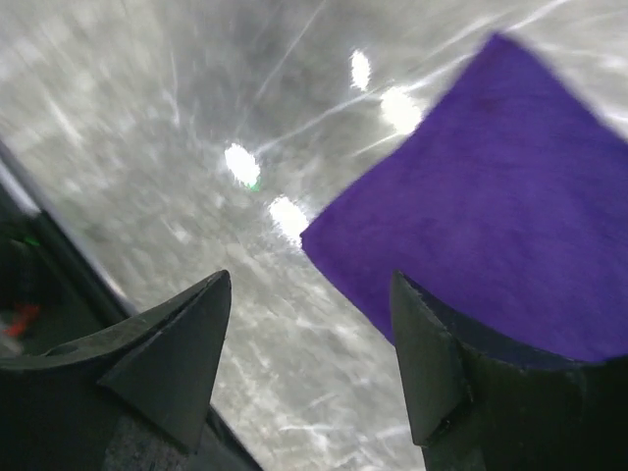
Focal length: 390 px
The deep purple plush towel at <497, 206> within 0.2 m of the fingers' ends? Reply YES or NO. YES
